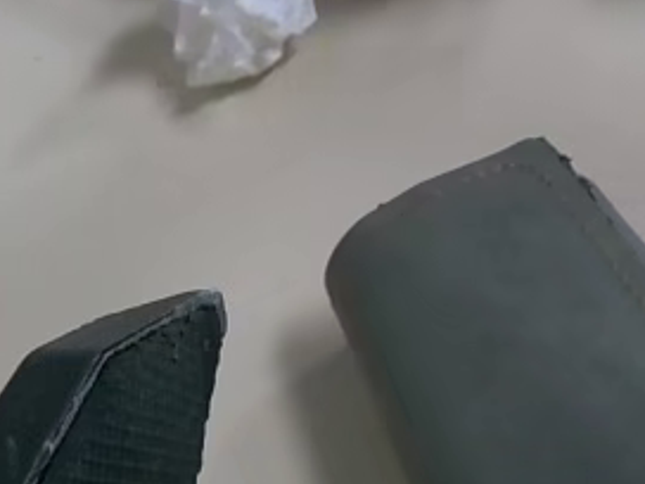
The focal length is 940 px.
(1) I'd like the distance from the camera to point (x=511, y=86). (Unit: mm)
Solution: Approximately 271 mm.
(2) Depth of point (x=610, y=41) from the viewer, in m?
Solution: Approximately 0.282 m.
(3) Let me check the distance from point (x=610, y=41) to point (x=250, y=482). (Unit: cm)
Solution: Approximately 18.0 cm.
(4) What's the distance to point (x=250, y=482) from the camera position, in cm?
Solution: Approximately 18.0 cm.
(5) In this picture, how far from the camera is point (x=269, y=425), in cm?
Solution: Approximately 19.0 cm.
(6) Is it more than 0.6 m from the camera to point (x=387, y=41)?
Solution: Nope.
